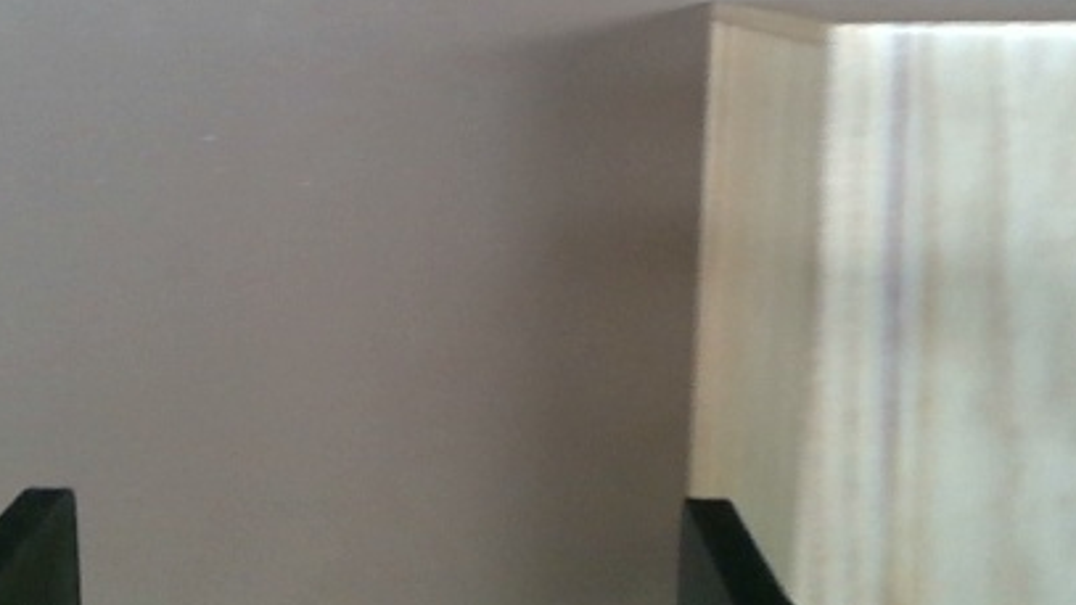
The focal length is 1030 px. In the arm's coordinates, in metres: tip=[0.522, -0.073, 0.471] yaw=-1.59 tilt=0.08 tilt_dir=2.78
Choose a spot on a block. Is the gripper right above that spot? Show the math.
Block: pixel (992, 331)
Going straight down, the gripper lands at: (447, 147)
Offset right in the image ≈ 0.236 m
Offset up in the image ≈ -0.055 m
Image right, in the arm's axes = (cos(yaw), sin(yaw)) = (cos(-1.59), sin(-1.59)) = (-0.019, -1.000)
Image up, in the arm's axes = (-sin(yaw), cos(yaw)) = (1.000, -0.019)
Move = offset right × image right + offset up × image up = 0.236 × (-0.019, -1.000) + (-0.055) × (1.000, -0.019) = (-0.059, -0.235) m
New position = tip + move = (0.522, -0.073) + (-0.059, -0.235) = (0.463, -0.308) m
Distance to move = √((-0.059)² + (-0.235)²) = 0.242 m
Lined up (within 0.02 m)? 0.242 ≥ 0.02, so no
